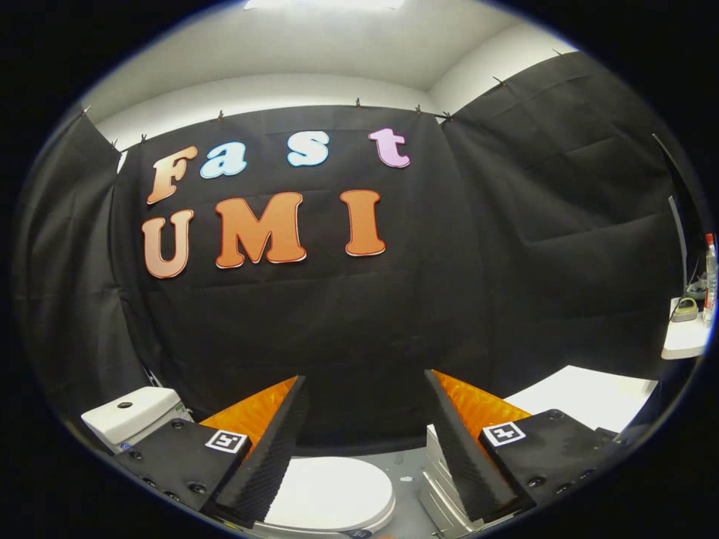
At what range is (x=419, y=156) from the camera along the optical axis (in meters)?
1.21

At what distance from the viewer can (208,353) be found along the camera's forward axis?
3.041 feet

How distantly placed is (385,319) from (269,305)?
19.60 inches

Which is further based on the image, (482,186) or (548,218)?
(482,186)

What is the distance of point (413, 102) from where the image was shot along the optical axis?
1442mm

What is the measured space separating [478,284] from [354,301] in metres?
0.59

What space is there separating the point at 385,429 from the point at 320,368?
1.706 feet

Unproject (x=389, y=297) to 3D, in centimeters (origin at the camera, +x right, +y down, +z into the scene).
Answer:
(13.0, 13.8, 104.3)

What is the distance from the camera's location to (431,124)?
1.28 metres

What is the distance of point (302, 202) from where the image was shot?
3.447 ft

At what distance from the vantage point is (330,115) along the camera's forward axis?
1184mm

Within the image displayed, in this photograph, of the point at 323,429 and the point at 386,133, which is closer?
the point at 323,429

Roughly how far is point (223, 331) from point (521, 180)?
1607 mm

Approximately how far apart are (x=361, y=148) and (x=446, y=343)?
120.2 centimetres

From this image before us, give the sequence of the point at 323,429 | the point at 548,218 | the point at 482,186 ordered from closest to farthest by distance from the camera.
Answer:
the point at 548,218 → the point at 323,429 → the point at 482,186

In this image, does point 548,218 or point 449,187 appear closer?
point 548,218

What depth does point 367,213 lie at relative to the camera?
3.584ft

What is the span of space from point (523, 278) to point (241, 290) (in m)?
1.24

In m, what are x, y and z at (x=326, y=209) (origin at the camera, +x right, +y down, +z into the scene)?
(-0.146, -0.311, 1.066)

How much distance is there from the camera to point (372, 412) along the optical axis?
0.98 meters

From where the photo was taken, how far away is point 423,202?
3.753ft

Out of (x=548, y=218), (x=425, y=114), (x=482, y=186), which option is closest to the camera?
(x=548, y=218)

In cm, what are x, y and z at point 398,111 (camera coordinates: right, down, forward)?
(24.5, -120.3, 127.8)
